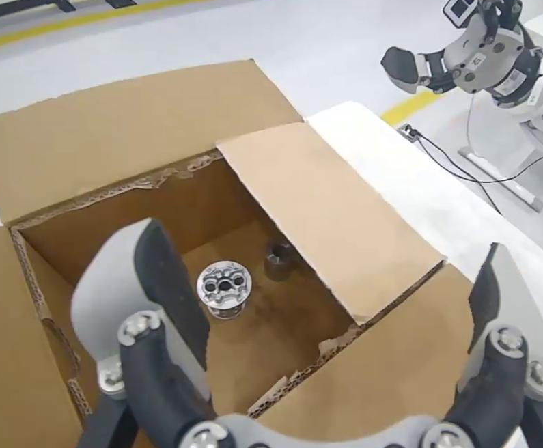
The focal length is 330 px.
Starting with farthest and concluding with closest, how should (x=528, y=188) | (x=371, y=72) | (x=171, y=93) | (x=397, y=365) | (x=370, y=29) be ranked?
(x=370, y=29) → (x=371, y=72) → (x=528, y=188) → (x=171, y=93) → (x=397, y=365)

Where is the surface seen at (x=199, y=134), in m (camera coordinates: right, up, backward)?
(-0.075, 0.094, -0.359)

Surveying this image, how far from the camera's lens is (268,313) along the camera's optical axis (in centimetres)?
41.6

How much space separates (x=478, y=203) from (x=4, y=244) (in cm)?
66.2

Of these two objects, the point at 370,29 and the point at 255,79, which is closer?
the point at 255,79

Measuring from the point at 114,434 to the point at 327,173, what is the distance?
305 mm

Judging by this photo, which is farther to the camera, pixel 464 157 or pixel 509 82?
pixel 464 157

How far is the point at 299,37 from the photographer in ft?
6.871

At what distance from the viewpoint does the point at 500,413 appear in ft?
0.198

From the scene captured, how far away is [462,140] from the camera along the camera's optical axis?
1.651 m

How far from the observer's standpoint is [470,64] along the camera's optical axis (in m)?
0.306

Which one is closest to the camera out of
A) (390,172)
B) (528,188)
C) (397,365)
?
(397,365)

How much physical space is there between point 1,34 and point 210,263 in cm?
212.5

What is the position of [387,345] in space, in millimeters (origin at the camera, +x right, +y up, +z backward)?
(90, -95, -241)

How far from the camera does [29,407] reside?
0.211 meters

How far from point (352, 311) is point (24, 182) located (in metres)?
0.296

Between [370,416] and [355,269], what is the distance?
0.114m

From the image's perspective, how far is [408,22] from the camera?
2444 millimetres

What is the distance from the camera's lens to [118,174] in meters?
0.321

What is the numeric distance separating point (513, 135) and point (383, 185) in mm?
1743

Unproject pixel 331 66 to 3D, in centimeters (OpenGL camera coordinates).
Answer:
(35.9, 95.5, -194.6)

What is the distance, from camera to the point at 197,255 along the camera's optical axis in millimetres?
453
